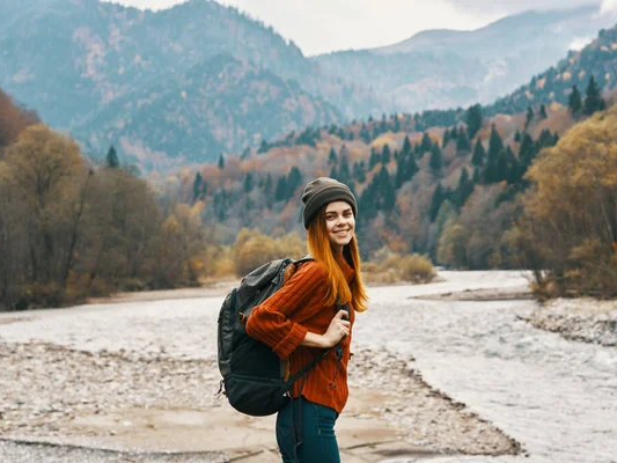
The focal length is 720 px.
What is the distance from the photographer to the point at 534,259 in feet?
118

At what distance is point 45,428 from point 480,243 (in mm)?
69455

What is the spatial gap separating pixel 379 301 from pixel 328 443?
123 ft

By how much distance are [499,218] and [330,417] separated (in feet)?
245

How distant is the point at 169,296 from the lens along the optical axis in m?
47.2

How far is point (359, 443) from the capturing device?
9071mm

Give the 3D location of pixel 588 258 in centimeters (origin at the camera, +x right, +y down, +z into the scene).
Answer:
(1292, 126, 3319)

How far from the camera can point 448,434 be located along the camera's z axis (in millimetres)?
9759

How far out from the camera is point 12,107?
212 feet

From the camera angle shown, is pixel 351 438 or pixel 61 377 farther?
pixel 61 377

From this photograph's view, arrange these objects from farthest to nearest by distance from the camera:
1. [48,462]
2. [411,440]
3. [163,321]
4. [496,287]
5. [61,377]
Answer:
[496,287] > [163,321] > [61,377] > [411,440] > [48,462]

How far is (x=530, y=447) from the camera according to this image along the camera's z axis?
9.22 m

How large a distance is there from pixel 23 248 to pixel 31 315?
570 centimetres

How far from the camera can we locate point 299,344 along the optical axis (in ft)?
10.4

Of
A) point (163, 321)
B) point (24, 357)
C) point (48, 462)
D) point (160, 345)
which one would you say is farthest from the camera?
point (163, 321)

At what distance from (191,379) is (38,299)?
84.7 ft

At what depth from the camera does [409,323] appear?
27.9 m

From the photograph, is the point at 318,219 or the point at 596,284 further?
the point at 596,284

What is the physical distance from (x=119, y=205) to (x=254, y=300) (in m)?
47.9

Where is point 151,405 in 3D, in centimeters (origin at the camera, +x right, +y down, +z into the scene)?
(-246, 272, 1133)

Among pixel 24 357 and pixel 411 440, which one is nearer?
pixel 411 440

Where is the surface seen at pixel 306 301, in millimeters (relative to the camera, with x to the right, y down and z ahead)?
(-10, 313, 3231)

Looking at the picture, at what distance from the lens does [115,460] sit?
797 centimetres
